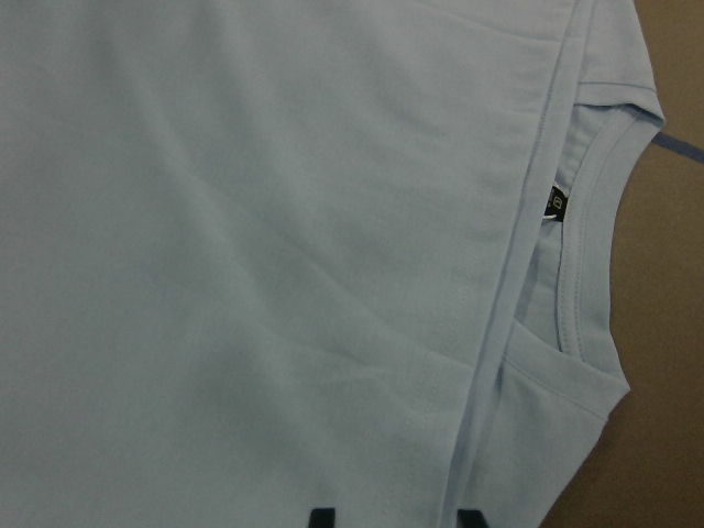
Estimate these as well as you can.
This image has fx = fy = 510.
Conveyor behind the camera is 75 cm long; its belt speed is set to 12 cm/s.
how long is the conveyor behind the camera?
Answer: The conveyor is 75 cm long.
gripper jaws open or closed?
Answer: Open, jaws apart
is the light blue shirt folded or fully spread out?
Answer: The shirt is folded, with its hem brought up near the collar.
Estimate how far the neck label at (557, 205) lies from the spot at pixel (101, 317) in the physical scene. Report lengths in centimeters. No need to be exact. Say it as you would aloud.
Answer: Twenty-two centimetres
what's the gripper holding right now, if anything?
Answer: It isn't holding anything.
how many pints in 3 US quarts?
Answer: 6 US pints
